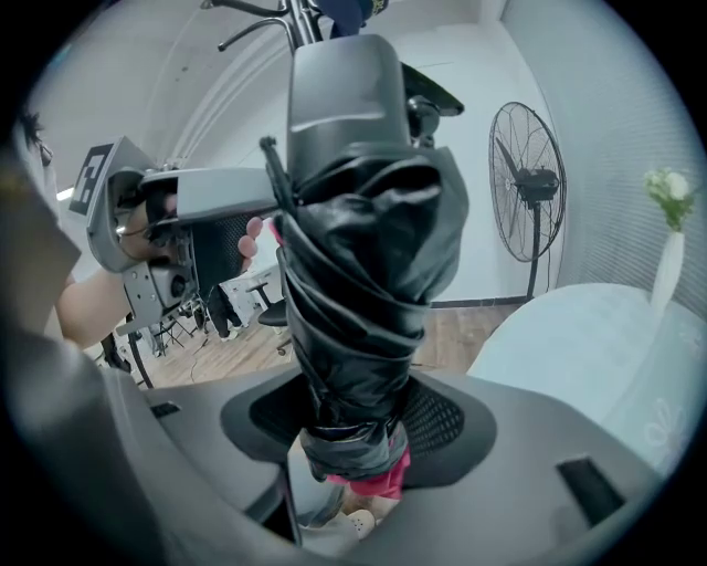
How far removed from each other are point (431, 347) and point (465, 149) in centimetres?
153.9

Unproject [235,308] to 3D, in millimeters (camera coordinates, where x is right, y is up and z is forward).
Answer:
(-1897, -443, 2319)

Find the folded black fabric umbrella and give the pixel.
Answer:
[355, 286]

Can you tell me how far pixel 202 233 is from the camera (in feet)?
0.327

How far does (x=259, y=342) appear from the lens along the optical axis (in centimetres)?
187.8

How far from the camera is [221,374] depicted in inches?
56.60

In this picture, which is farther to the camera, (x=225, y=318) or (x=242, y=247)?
(x=225, y=318)

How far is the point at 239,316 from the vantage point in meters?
2.338

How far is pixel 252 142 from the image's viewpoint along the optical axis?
5.244ft

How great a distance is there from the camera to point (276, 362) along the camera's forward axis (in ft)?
4.928

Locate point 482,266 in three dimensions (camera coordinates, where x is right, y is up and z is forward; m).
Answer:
(1.111, 0.125, 1.244)

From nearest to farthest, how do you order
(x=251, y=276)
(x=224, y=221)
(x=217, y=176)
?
(x=217, y=176) < (x=224, y=221) < (x=251, y=276)

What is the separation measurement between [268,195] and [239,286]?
9.730 feet

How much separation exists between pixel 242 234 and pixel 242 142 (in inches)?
111.96

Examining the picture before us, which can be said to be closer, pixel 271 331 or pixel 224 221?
pixel 224 221

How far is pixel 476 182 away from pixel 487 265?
0.693 m

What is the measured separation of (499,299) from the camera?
128.1 centimetres

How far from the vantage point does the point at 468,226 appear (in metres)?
1.153
